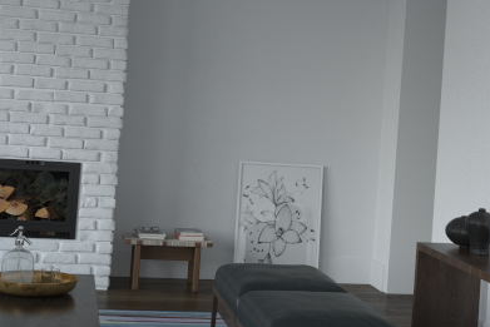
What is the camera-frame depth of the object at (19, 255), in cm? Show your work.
Edge pixels: (21, 226), (16, 283)
Physical size parallel to the image plane ≈ 25.5 cm
Size in pixels = √((21 − 16)² + (283 − 226)²) = 57 px
Focal length ≈ 1110 px
Depth = focal length × physical size ÷ size in pixels = 1110 × 25.5 ÷ 57 = 496.6 cm
